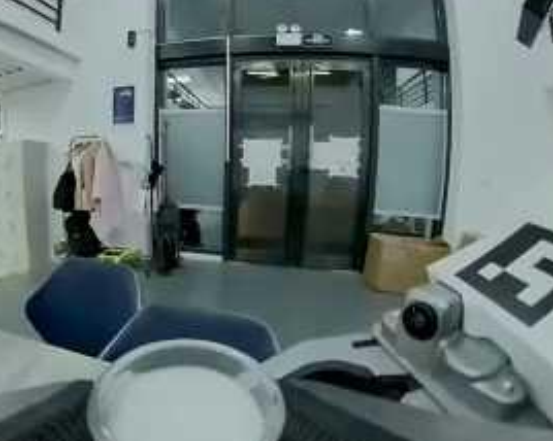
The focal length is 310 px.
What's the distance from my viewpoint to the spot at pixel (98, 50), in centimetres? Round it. 321 cm
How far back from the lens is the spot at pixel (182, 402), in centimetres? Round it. 6 cm
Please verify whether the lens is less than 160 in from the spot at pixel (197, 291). yes
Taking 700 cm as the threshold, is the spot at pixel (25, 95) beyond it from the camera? no
